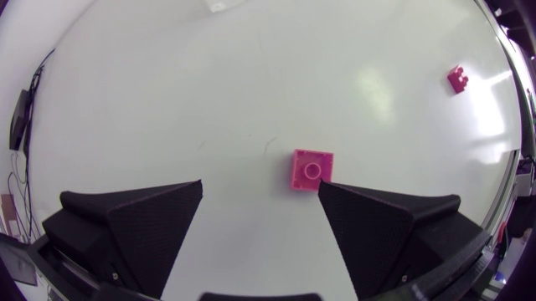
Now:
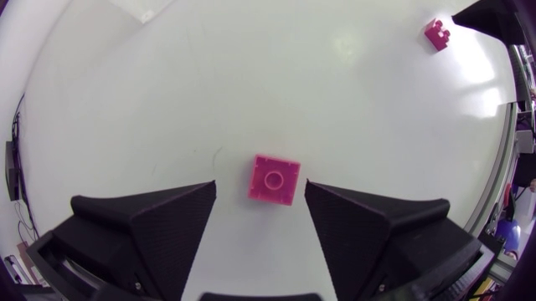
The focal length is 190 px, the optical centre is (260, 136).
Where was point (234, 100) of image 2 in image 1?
[292, 100]
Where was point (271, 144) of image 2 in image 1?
[317, 143]
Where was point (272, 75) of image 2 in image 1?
[326, 87]
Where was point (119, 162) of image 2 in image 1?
[159, 132]
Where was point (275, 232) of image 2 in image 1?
[303, 224]
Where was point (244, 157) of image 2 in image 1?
[289, 149]
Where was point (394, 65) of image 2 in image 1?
[418, 100]
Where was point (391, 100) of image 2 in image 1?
[413, 127]
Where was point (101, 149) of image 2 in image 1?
[141, 115]
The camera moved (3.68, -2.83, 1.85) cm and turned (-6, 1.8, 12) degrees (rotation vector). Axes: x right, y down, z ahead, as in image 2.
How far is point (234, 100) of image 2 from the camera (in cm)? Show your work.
Match in image 1: (292, 100)
Lens distortion: small
Without the rotation = (292, 100) rotated by (6, -1.8, -12) degrees = (276, 74)
Parallax in x = 276 - 234 = 42 px
Pixels from centre = 276 - 260 = 16 px
Depth = (focal length × move right - pixels from centre × move ahead) / parallax = (190 × 3.68 - 16 × 1.85) / 42 = (699.2 - 29.6) / 42 = 669.6 / 42 = 15.9 cm
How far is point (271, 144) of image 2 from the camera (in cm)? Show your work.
Match in image 1: (317, 143)
Lens distortion: small
Without the rotation = (317, 143) rotated by (6, -1.8, -12) degrees = (309, 112)
Parallax in x = 309 - 271 = 38 px
Pixels from centre = 309 - 260 = 49 px
Depth = (focal length × move right - pixels from centre × move ahead) / parallax = (190 × 3.68 - 49 × 1.85) / 38 = (699.2 - 90.65) / 38 = 608.55 / 38 = 16.0 cm
